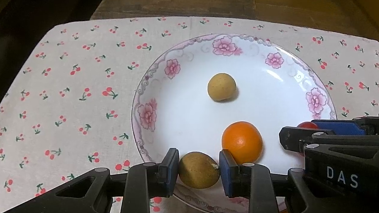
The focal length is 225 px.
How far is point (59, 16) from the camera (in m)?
0.405
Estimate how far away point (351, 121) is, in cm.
14.3
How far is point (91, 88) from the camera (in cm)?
23.3
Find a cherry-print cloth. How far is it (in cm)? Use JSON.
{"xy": [61, 93], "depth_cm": 22.5}
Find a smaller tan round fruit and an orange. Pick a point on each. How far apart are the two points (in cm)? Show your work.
Smaller tan round fruit: pixel (221, 91), depth ≈ 20.7 cm
Orange: pixel (242, 145), depth ≈ 16.8 cm
Gap in the image plane ≈ 4.5 cm
Depth gap = 20.7 − 16.8 = 3.9 cm
Straight-line distance = √(gap in the image plane² + depth gap²) = √(4.5² + 3.9²) = 6.0 cm
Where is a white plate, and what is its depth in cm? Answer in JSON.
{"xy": [261, 51], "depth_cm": 23.8}
